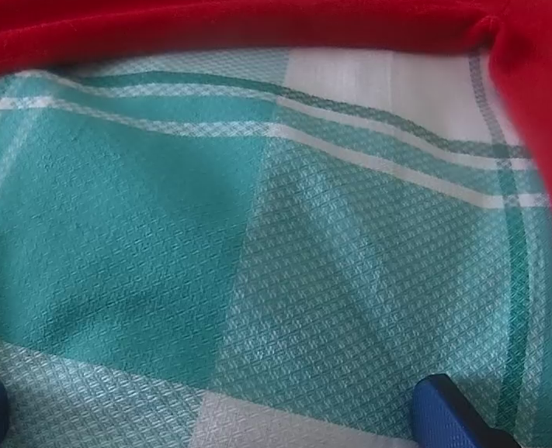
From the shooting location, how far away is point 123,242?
0.347 ft

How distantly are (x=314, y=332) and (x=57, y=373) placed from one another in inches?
2.21

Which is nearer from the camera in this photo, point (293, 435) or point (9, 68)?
point (293, 435)

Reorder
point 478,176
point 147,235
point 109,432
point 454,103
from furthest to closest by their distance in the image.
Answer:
point 454,103
point 478,176
point 147,235
point 109,432

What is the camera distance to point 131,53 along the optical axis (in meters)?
0.156

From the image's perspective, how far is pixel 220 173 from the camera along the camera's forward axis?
12.3 centimetres

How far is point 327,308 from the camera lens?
0.337ft

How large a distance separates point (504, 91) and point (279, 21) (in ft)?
0.297

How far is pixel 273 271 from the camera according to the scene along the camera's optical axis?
0.345 feet

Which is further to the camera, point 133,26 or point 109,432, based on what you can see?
point 133,26

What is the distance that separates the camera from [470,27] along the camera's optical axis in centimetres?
18.0

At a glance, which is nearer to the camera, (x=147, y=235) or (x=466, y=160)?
(x=147, y=235)

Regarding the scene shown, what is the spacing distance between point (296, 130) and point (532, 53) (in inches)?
4.91

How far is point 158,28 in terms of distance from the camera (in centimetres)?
15.8

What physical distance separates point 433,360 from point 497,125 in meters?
0.096

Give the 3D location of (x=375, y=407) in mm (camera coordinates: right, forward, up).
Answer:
(22, 95, -38)

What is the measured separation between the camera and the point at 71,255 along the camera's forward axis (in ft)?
0.341

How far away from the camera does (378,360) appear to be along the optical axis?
10.0 cm

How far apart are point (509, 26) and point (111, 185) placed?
18.2 centimetres

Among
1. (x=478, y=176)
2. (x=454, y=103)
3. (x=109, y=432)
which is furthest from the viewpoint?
(x=454, y=103)

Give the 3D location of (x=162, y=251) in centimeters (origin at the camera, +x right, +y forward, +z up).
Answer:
(-2.5, 10.5, -0.6)

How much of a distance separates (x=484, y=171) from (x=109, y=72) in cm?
12.7

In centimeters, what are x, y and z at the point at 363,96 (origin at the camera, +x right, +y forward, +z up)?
(3.0, 15.6, 4.3)
